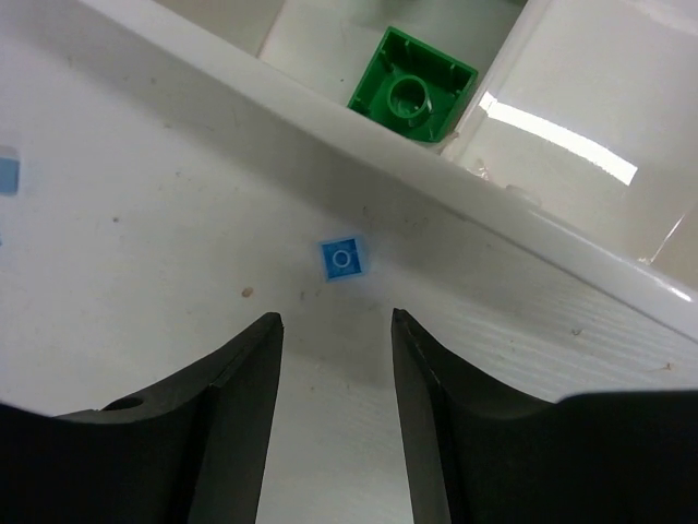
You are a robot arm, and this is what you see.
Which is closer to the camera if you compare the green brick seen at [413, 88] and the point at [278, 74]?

the point at [278, 74]

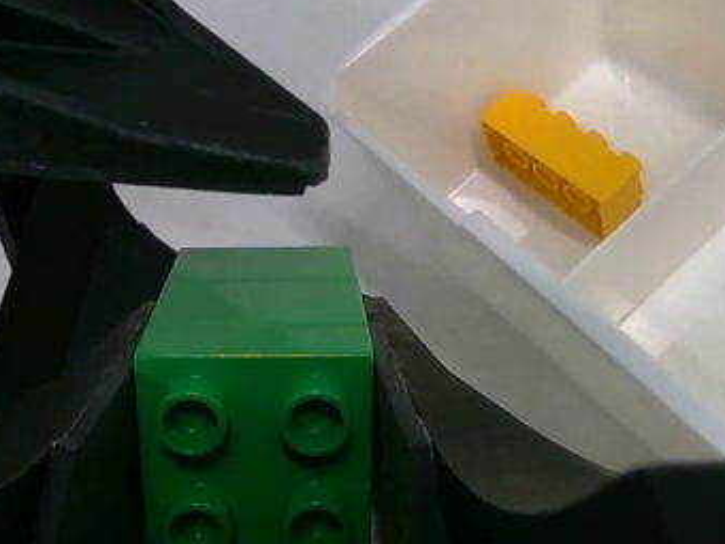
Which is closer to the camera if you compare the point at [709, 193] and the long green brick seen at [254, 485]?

the long green brick seen at [254, 485]

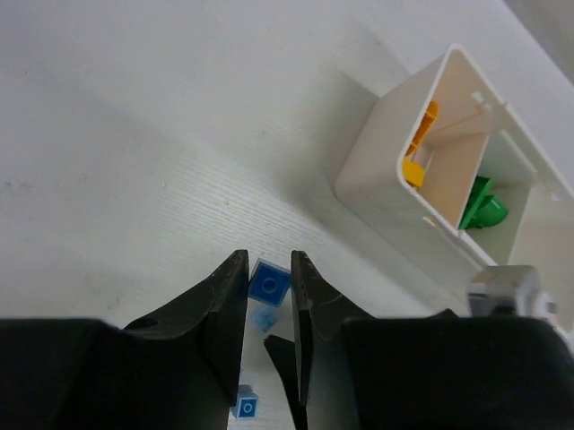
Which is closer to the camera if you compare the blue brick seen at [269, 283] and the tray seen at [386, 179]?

the blue brick

